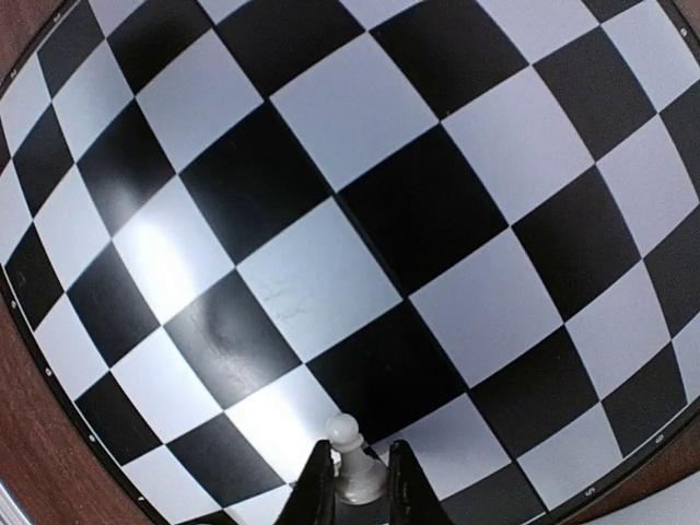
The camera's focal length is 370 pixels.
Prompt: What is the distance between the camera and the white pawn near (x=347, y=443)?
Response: Approximately 3.4 inches.

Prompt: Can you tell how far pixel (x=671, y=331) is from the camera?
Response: It's roughly 3.4 inches from the lens.

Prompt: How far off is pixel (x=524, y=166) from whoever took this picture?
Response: Around 3.4 inches.

